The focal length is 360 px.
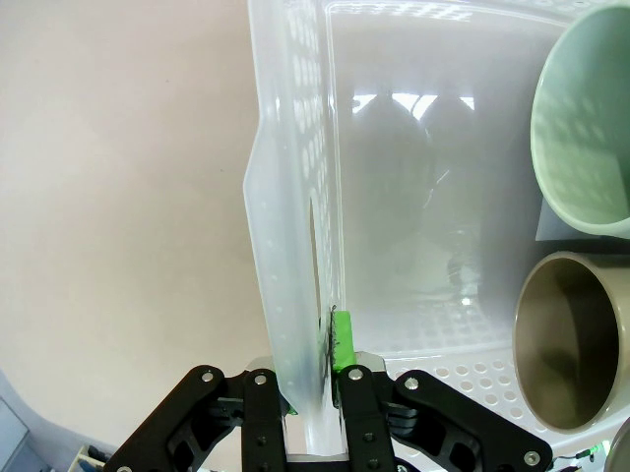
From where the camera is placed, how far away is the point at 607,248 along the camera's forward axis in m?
0.180

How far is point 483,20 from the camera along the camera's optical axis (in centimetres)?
13.3

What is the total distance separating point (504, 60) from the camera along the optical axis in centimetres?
14.1

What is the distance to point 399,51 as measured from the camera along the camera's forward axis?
0.144 metres

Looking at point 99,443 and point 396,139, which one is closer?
point 396,139

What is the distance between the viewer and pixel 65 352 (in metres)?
0.262

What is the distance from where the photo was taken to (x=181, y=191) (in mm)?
180

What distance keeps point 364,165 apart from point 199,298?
12.7 centimetres

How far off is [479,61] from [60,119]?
0.233 m

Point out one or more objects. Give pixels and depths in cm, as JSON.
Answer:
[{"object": "mint cup", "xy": [586, 129], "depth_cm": 14.8}]

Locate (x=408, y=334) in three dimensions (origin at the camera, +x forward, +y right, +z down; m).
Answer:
(0.206, 0.056, 0.057)

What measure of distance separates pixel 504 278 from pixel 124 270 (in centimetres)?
23.5

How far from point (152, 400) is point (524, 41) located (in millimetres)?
372

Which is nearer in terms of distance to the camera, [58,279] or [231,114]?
[231,114]

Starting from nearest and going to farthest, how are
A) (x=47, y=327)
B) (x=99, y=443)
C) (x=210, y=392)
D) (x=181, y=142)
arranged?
(x=210, y=392) < (x=181, y=142) < (x=47, y=327) < (x=99, y=443)

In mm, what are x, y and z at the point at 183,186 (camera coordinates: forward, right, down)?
(178, -69, -29)

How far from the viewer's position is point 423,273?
18.8 centimetres

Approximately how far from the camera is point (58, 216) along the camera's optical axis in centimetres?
19.6
